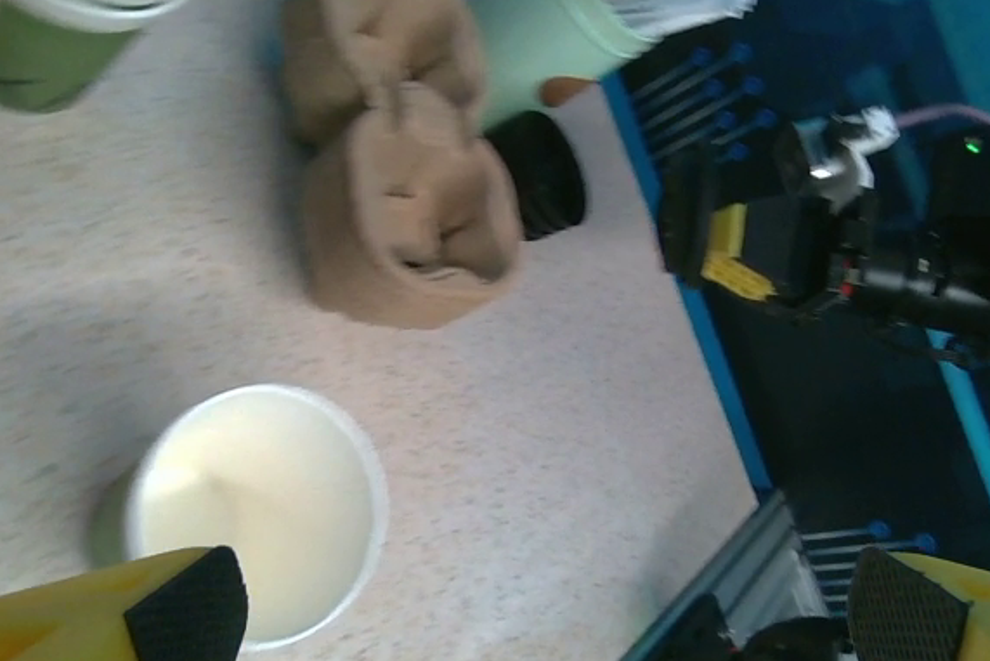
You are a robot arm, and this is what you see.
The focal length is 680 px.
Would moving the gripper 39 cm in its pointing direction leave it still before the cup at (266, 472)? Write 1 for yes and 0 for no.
0
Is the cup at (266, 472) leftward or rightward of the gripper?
Easy: left.
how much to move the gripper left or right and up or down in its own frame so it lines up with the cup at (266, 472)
You'd move 12.2 cm to the left and 11.2 cm down.
